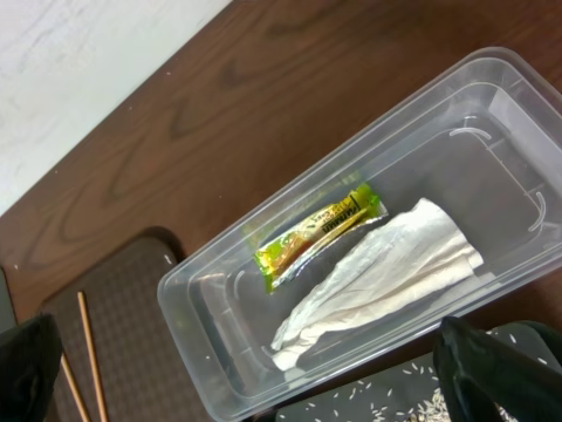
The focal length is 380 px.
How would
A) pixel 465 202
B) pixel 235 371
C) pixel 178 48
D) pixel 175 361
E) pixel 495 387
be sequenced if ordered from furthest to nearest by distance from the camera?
pixel 178 48 > pixel 175 361 > pixel 235 371 > pixel 465 202 > pixel 495 387

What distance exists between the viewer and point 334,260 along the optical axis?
0.360 metres

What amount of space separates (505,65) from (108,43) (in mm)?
385

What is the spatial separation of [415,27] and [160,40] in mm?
283

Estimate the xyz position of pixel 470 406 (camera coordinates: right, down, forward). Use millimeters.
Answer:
(41, 43, 88)

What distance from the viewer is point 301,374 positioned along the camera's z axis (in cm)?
35.6

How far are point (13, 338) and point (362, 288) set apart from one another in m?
0.296

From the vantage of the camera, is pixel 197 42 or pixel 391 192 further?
pixel 197 42

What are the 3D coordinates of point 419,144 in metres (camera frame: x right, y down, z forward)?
(0.121, -0.058, 0.346)

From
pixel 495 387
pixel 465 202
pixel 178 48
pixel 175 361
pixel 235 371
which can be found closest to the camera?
pixel 495 387

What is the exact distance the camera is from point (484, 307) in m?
0.323

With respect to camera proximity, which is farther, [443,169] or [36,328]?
[443,169]

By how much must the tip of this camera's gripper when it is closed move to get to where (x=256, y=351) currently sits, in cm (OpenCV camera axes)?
(-1.6, 11.1, 30.0)

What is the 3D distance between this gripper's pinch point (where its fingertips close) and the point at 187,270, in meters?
0.242

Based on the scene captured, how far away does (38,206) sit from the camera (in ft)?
1.806

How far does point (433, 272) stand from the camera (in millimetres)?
321

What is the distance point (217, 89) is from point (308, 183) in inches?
7.96

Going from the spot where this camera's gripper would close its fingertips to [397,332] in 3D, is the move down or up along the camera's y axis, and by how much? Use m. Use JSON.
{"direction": "down", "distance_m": 0.067}

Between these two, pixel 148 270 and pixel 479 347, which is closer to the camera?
pixel 479 347

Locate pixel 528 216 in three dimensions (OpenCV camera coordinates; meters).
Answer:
(0.192, 0.004, 0.315)

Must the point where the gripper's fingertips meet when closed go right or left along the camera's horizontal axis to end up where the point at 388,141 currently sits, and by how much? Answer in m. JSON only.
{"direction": "right", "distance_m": 0.095}

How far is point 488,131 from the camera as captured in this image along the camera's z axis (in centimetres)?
32.5

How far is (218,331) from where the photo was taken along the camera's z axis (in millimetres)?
406

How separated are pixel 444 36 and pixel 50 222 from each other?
55.1cm

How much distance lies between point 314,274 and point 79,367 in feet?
1.181

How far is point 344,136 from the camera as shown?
38.1cm

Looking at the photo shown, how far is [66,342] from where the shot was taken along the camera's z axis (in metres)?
0.500
